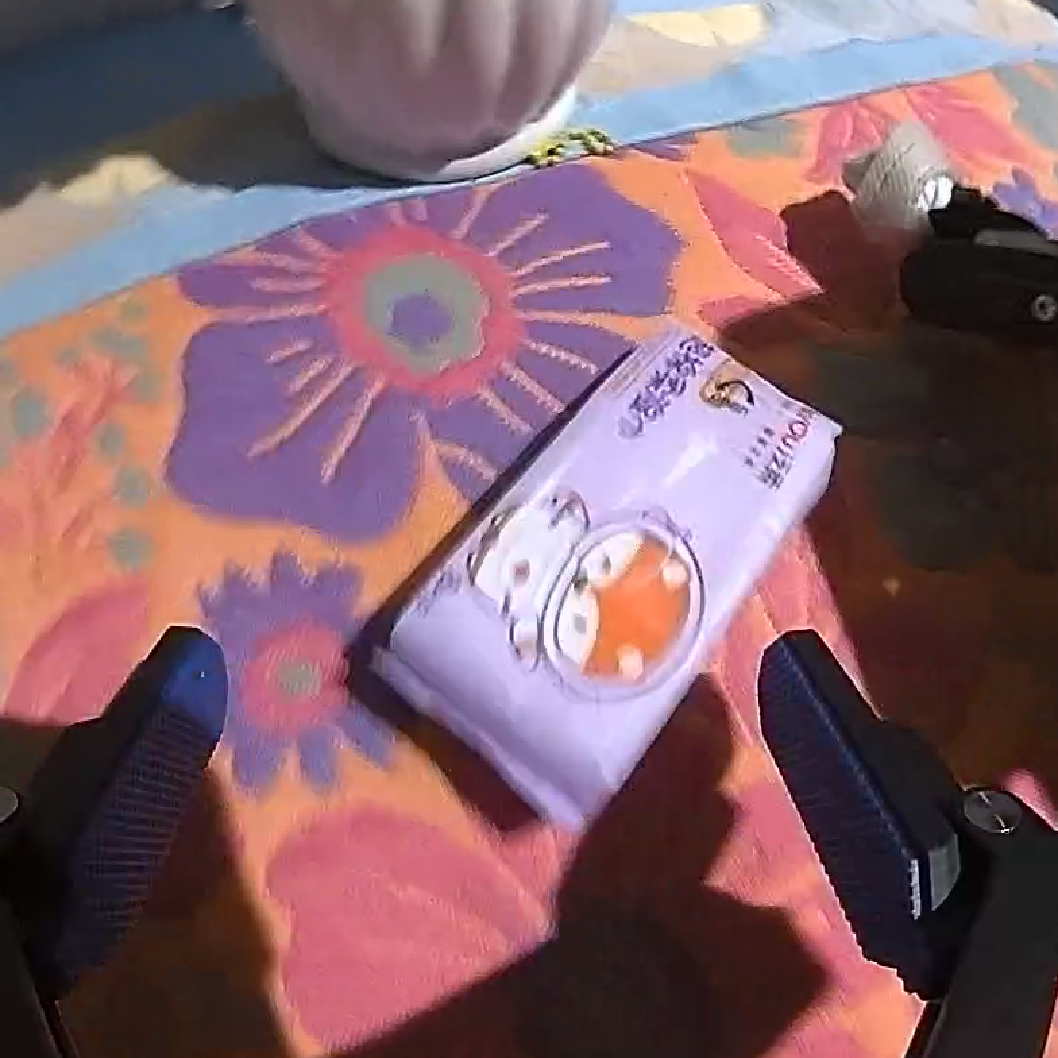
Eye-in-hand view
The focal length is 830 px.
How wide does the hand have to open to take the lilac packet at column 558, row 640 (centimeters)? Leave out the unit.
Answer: 3.9
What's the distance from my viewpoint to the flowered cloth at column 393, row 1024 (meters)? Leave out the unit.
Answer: 0.100
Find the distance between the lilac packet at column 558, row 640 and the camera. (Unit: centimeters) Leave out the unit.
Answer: 11.4
